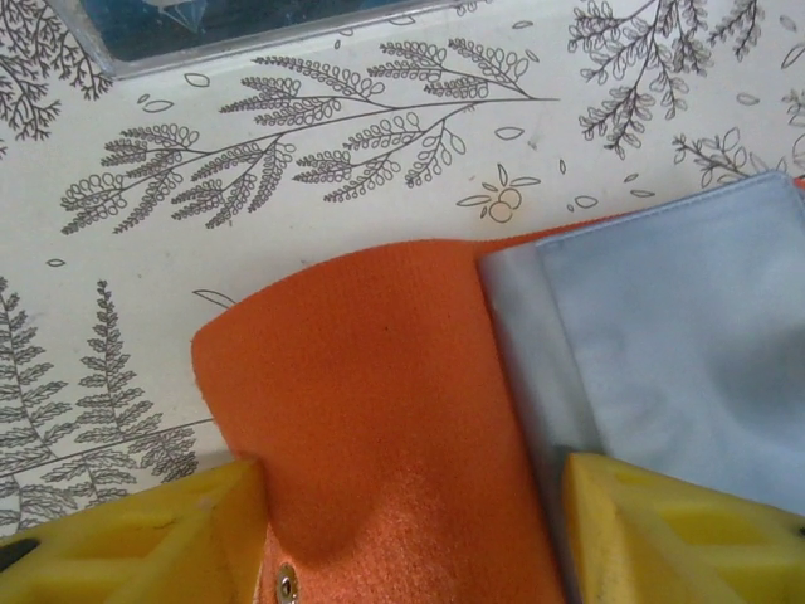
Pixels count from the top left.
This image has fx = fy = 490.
Does the small metal snap seen at [286, 575] appear on the left or right relative to the tool tip?
[A] left
[B] right
[A] left
